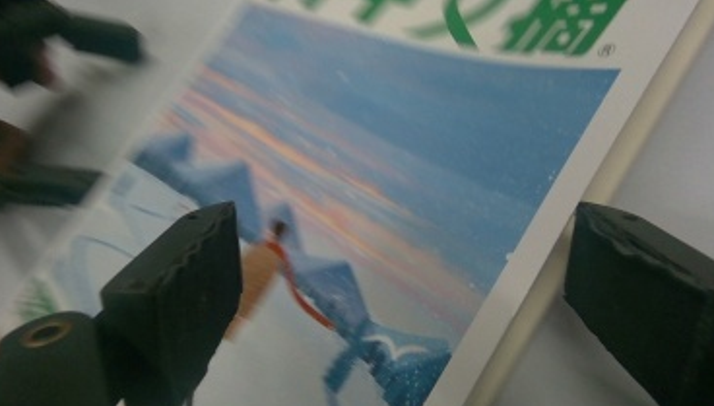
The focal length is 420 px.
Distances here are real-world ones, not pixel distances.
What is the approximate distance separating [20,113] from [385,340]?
33.4cm

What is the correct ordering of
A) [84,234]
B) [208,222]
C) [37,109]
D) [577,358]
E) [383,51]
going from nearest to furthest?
[208,222] < [577,358] < [383,51] < [84,234] < [37,109]

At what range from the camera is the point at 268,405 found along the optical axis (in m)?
0.137

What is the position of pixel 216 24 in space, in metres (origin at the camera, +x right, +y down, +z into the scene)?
(-0.081, -0.103, 0.242)

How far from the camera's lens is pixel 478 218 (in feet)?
0.432

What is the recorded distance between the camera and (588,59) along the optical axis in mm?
136

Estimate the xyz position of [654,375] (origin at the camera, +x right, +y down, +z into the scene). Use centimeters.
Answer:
(4.9, 2.9, 6.8)

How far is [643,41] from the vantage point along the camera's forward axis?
130mm

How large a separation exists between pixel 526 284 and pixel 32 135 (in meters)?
0.329

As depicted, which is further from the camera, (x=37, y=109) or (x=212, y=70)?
(x=37, y=109)

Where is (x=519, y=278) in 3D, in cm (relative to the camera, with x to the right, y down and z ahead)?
(4.6, 2.2, 11.9)

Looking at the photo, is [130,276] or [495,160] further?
[495,160]

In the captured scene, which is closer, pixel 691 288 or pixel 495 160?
pixel 691 288

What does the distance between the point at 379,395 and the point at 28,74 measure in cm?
27.6

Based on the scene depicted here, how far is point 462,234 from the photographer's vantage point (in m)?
0.132

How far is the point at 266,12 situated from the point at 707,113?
19.7cm

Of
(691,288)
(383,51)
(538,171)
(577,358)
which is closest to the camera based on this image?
(691,288)

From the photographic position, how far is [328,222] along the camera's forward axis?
0.506ft

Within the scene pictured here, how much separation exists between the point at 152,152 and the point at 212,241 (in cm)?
15.8

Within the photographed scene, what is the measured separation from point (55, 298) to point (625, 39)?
25.3 cm

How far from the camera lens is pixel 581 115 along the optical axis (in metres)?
0.130

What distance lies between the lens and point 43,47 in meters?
0.246

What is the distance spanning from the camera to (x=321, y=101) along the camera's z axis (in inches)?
7.08
